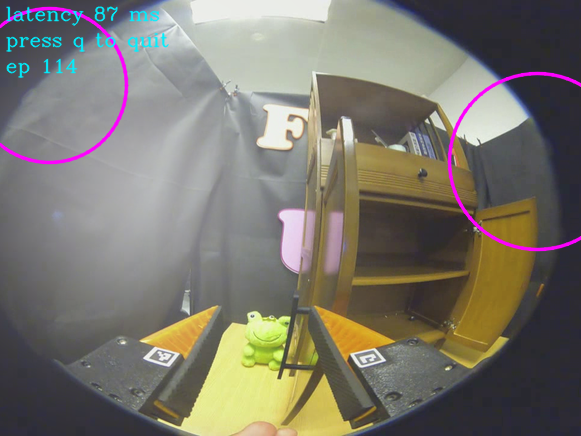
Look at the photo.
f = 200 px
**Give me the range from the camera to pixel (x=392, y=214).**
58.0 cm

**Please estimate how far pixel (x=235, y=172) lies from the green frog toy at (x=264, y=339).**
69.2 cm

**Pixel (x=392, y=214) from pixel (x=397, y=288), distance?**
42.8 cm

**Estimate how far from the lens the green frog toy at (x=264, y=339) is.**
43.3 cm

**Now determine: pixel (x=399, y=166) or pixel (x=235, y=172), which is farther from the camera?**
Pixel (x=235, y=172)

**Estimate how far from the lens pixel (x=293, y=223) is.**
71.0 cm

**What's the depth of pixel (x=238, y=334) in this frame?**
59.8 cm

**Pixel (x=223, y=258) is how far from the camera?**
69.7 cm

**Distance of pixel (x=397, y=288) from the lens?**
72.8 cm

